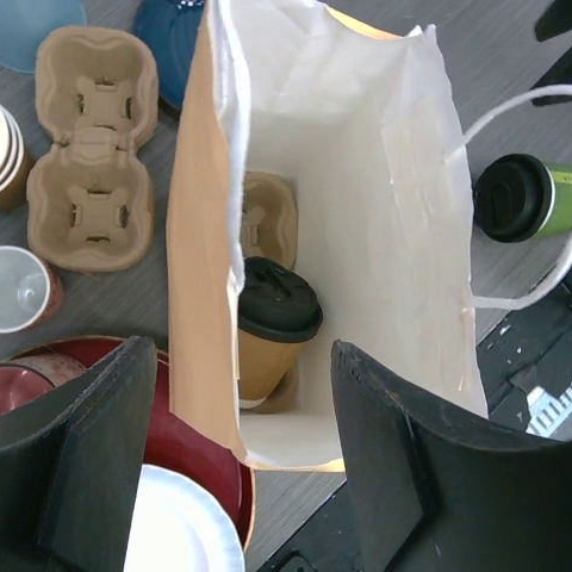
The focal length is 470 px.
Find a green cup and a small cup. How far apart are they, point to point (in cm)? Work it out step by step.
Green cup: at (528, 197), depth ≈ 44.0 cm
Small cup: at (8, 291), depth ≈ 41.9 cm
Gap across the image ≈ 49.0 cm
Depth gap = 44.0 − 41.9 = 2.1 cm
Distance = √(gap across the image² + depth gap²) = √(49.0² + 2.1²) = 49.0 cm
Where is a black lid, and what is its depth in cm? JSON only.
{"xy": [279, 309], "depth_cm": 34.3}
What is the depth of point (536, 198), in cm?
44.0
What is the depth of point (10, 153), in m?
0.351
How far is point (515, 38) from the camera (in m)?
0.536
